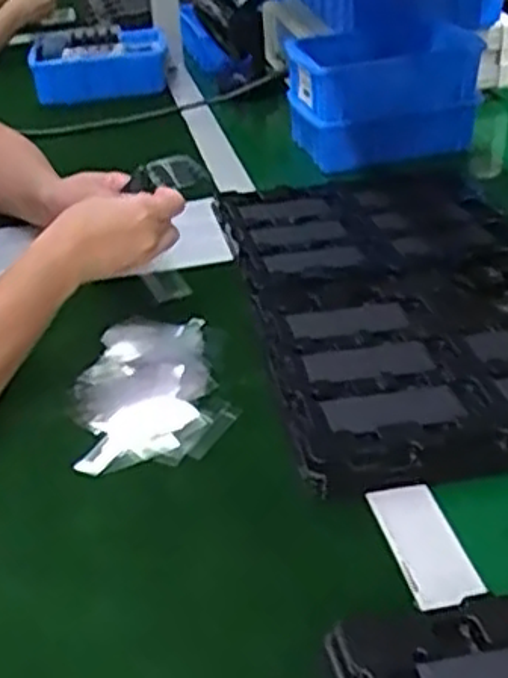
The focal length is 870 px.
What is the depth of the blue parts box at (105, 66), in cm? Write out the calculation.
Edge pixels: (29, 71), (167, 54)
True size ≈ 21.9 cm
Size in pixels = √((167 − 29)² + (71 − 54)²) = 139 px
Depth = focal length × true size / size in pixels = 870 × 21.9 / 139 = 137.1 cm
